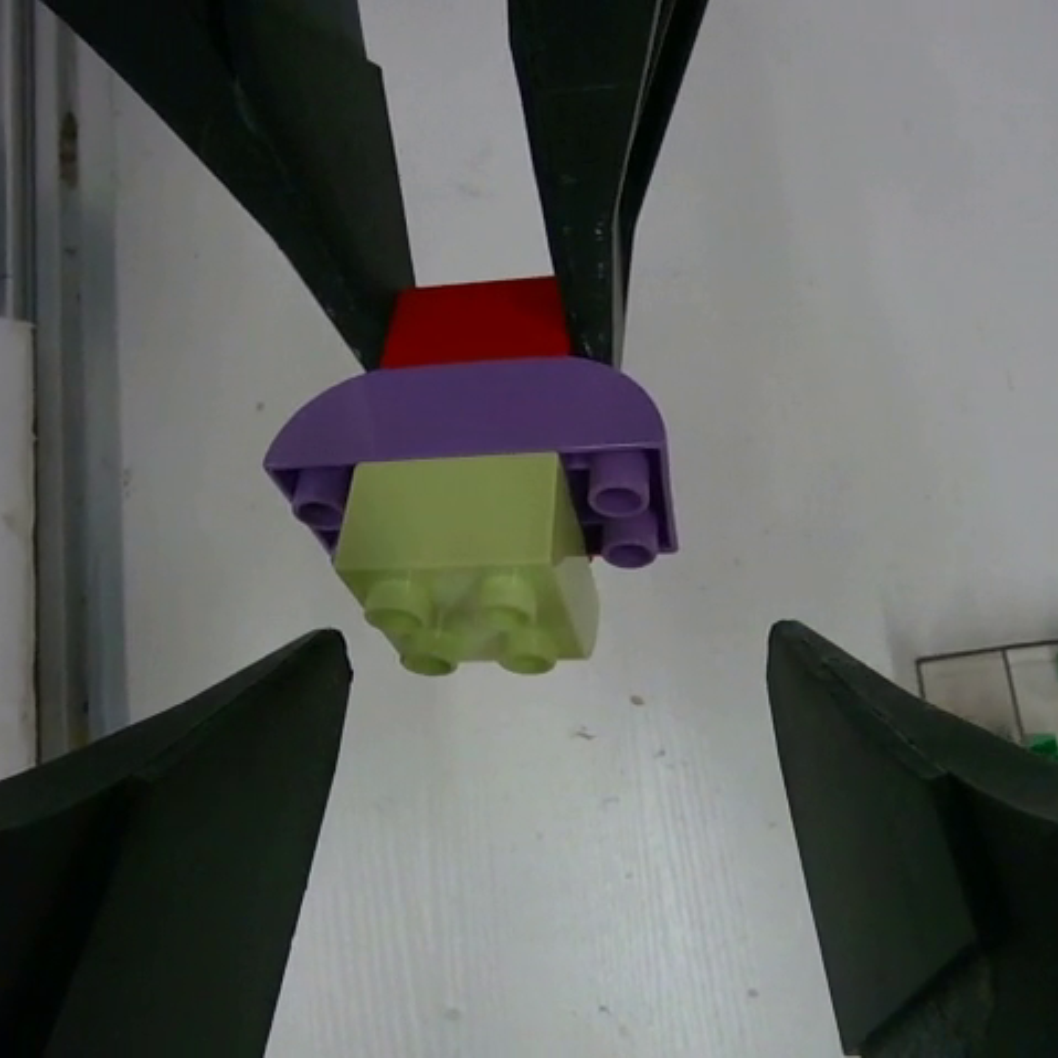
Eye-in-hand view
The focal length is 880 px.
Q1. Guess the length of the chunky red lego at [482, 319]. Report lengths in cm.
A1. 3.1 centimetres

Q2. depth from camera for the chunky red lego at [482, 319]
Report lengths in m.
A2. 0.150 metres

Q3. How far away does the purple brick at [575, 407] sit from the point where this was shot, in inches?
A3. 5.3 inches

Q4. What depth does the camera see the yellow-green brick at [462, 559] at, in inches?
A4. 4.9 inches

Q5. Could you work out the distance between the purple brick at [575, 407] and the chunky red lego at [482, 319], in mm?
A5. 28 millimetres

